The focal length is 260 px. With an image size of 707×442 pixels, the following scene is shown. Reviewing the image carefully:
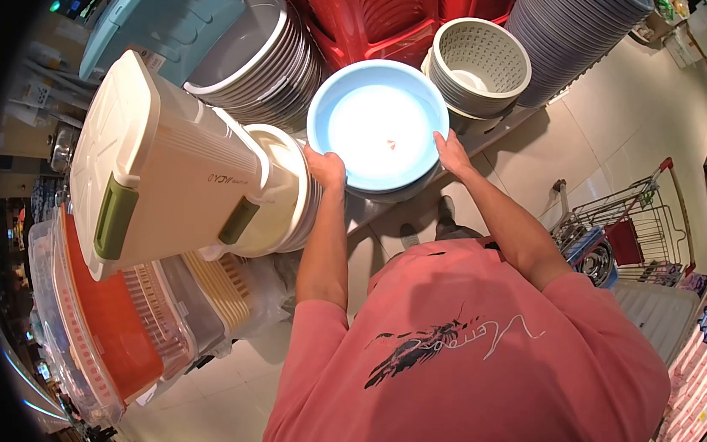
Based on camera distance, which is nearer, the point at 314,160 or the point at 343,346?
the point at 343,346

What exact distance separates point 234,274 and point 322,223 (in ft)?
1.48

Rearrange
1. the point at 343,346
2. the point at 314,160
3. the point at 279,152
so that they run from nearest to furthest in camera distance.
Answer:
the point at 343,346
the point at 314,160
the point at 279,152

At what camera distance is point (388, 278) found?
1.371ft

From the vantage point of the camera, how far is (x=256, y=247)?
59.9 cm

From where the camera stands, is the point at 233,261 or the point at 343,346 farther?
the point at 233,261

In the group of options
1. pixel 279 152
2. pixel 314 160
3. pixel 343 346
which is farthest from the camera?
pixel 279 152

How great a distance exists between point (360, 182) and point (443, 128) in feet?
0.77

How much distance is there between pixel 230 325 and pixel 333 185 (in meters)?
0.45

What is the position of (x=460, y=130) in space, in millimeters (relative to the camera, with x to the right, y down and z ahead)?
(368, -323, 816)

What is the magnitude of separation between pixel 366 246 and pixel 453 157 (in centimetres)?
104.1

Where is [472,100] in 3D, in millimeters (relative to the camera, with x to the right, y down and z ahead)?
(281, -297, 535)

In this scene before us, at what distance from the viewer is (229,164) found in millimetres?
354

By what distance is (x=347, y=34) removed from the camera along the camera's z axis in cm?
52.4

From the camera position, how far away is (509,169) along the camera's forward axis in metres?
1.33

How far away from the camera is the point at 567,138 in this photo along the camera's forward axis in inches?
47.91

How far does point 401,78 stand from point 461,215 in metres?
0.96

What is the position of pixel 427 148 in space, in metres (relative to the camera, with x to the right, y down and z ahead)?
(0.179, -0.180, 0.605)

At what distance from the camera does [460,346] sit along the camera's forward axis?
0.767 ft

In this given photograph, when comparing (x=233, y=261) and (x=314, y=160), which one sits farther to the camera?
(x=233, y=261)

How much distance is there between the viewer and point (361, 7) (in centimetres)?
42.4

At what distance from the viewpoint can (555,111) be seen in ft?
4.02

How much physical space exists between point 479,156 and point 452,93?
3.147 ft
